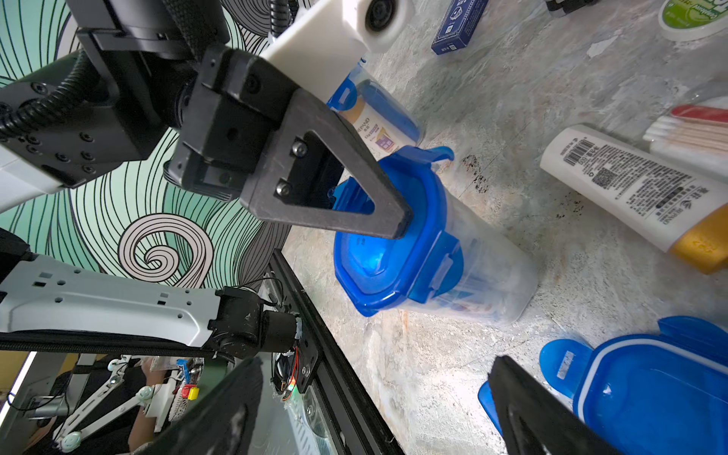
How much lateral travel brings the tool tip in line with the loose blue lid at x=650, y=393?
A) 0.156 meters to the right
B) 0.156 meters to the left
A)
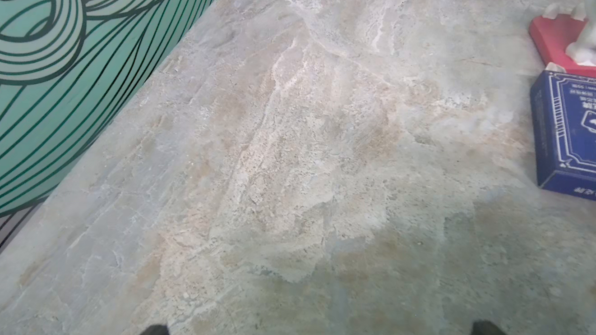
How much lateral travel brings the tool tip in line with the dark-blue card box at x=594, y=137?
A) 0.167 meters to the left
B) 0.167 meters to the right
B)
